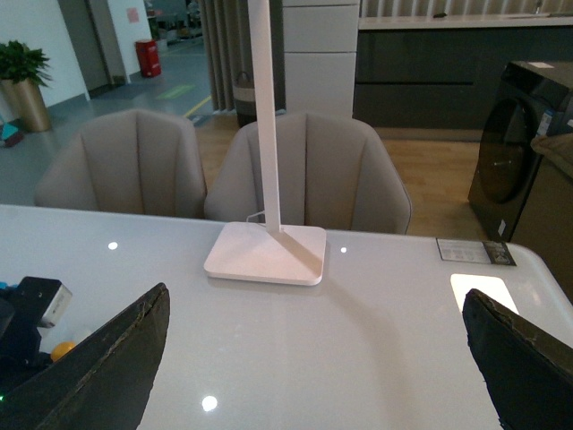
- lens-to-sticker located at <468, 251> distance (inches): 27.9
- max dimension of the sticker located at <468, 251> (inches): 5.2
